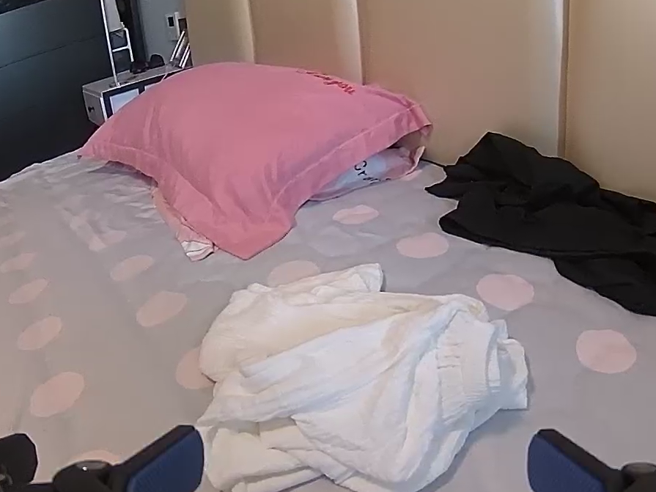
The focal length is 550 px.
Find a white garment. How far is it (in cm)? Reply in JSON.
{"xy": [342, 380], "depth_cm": 45.4}
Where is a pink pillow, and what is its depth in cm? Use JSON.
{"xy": [237, 145], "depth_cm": 88.6}
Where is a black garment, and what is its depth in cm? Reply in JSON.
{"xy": [525, 201], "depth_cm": 75.8}
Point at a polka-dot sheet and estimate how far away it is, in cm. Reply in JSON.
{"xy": [45, 307], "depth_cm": 71.6}
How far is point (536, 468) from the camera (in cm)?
13.3
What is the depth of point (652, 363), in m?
0.52
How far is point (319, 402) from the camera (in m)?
0.45
